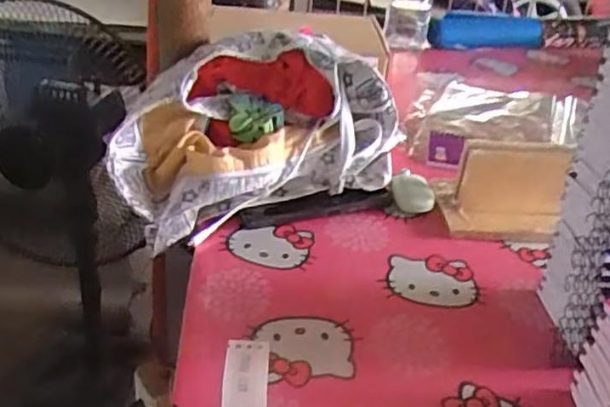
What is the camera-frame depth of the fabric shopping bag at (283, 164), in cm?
65.6
